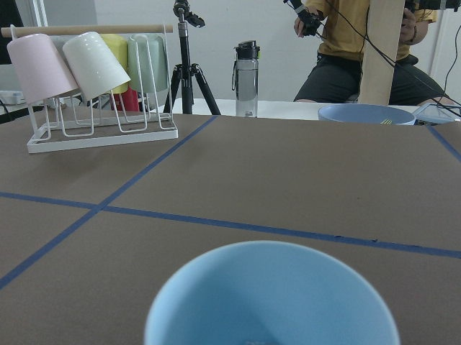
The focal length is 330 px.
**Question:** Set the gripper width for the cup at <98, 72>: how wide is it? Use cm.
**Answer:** Probably around 6.4 centimetres.

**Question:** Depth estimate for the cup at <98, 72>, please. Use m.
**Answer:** Approximately 0.487 metres.

